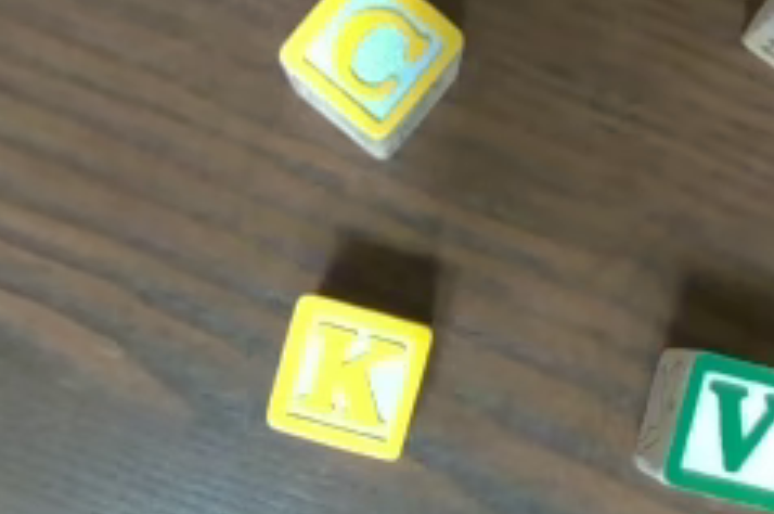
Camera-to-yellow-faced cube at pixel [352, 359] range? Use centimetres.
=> 22.8cm
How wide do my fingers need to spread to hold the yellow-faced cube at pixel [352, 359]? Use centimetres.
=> 3.0cm
